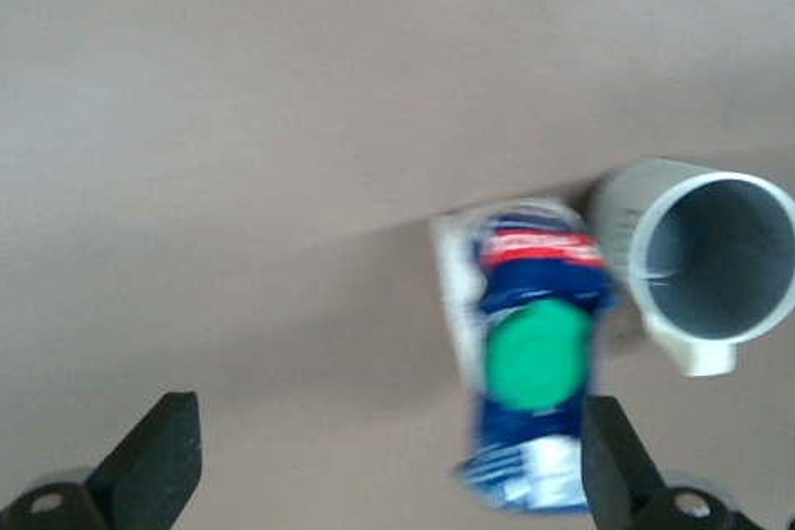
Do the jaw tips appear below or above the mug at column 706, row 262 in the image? Below
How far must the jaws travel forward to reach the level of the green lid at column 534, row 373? 4.4 centimeters
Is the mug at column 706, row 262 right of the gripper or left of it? Right
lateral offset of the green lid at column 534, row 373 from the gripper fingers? 4.3 centimeters right
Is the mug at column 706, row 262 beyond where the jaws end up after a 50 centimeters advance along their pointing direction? No
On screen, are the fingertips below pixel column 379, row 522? No
